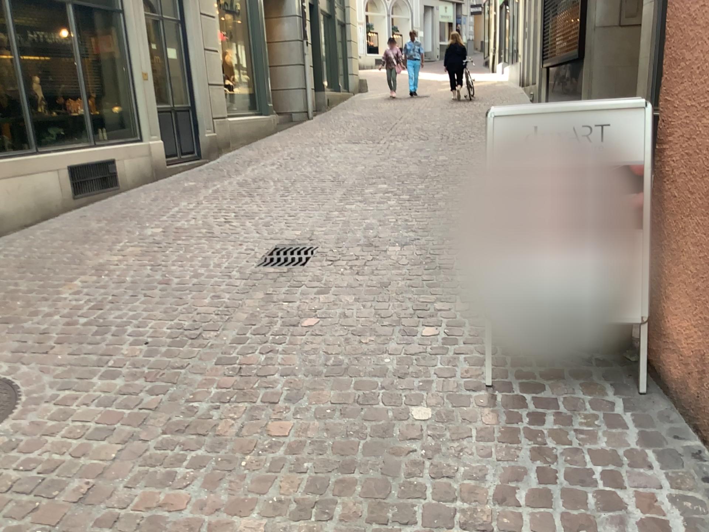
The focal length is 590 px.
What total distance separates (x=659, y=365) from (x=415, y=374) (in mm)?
983

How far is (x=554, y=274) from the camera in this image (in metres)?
2.41

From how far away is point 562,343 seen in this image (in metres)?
2.74

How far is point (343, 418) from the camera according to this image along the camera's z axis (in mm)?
2373

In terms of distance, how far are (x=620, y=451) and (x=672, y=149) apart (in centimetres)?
111

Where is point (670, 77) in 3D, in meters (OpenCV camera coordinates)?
(1.17, -0.68, 2.13)

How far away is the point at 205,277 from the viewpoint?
4000 mm

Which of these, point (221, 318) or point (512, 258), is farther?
point (221, 318)

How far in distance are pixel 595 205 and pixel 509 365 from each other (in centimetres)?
79

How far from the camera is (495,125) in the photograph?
2.45m

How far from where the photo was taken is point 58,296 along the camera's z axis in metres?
3.82

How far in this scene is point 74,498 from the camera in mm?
2072

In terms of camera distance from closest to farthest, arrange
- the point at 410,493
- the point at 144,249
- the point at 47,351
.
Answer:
the point at 410,493, the point at 47,351, the point at 144,249

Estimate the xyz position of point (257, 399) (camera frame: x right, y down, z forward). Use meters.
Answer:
(-0.40, 0.58, 2.57)

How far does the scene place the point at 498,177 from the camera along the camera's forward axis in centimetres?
244

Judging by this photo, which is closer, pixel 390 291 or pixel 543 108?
pixel 543 108

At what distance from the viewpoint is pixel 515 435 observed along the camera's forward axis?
217 centimetres

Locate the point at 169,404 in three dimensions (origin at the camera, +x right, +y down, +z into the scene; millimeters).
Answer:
(-789, 608, 2582)

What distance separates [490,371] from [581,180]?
0.90 metres

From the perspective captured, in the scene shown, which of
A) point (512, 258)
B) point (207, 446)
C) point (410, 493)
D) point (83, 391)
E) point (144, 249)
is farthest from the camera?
point (144, 249)

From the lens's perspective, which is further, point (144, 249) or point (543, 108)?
point (144, 249)

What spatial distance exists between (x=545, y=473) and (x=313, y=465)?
80cm

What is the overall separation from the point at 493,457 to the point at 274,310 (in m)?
1.70
